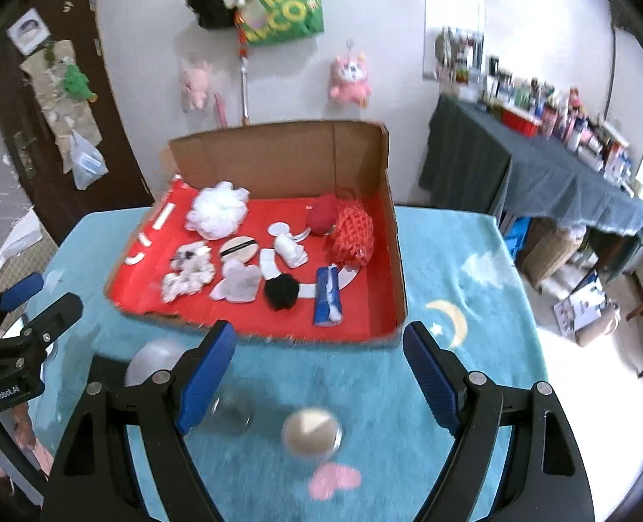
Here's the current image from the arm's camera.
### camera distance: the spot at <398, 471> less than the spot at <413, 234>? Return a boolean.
True

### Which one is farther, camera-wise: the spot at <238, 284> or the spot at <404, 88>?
Between the spot at <404, 88> and the spot at <238, 284>, the one that lies farther from the camera is the spot at <404, 88>.

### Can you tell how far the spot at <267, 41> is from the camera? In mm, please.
The spot at <267, 41> lies at roughly 737 mm from the camera.

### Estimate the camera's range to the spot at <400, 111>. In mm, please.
The distance from the camera to the spot at <400, 111> is 1048 mm.

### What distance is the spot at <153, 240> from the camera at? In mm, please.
The image puts the spot at <153, 240> at a depth of 342 mm.

